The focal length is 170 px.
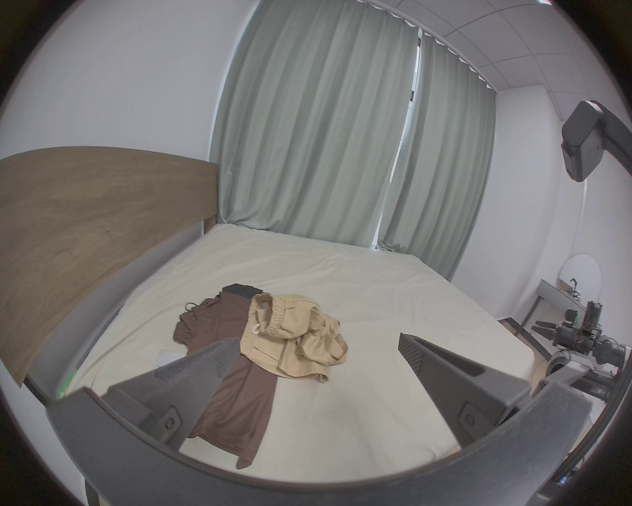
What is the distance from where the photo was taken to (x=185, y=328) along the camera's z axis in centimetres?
36.5

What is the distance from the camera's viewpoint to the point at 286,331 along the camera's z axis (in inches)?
15.24

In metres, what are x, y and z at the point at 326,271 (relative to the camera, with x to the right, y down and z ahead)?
(0.056, 0.100, 0.943)

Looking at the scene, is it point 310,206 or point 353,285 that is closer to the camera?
point 353,285

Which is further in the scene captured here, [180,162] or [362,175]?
[362,175]

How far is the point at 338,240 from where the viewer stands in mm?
1567

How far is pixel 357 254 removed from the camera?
4.420 ft

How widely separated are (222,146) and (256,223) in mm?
656

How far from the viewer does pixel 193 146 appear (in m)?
0.817

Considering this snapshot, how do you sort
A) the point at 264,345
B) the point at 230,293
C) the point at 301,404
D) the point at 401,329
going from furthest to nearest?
the point at 401,329 > the point at 230,293 > the point at 264,345 > the point at 301,404

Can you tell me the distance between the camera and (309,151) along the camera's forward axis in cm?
121.1

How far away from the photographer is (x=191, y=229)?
3.155 feet

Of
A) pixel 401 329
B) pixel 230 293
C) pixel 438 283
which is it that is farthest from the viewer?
pixel 438 283

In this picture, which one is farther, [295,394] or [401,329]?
[401,329]

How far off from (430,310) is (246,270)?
0.940 metres

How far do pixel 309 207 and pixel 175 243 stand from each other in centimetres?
100.3

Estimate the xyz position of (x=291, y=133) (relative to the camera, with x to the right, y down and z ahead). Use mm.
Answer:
(-185, -904, 1126)

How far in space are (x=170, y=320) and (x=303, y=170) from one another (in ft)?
4.198

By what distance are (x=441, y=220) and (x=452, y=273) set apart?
32.23 inches

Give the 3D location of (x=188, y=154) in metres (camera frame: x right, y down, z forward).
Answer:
(-0.776, -0.598, 0.793)

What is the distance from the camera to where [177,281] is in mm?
538

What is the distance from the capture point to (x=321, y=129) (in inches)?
45.41

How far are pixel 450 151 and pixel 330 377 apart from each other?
210.1 centimetres
